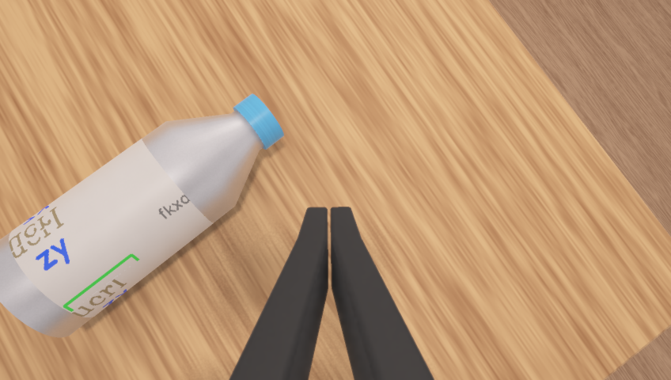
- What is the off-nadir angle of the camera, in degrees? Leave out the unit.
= 13
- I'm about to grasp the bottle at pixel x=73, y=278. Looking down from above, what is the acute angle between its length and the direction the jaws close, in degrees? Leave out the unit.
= 39
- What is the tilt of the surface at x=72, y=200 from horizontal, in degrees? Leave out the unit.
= 32
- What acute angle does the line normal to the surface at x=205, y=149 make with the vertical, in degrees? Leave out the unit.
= 30
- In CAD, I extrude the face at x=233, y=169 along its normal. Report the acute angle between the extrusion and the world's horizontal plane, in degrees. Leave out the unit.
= 34
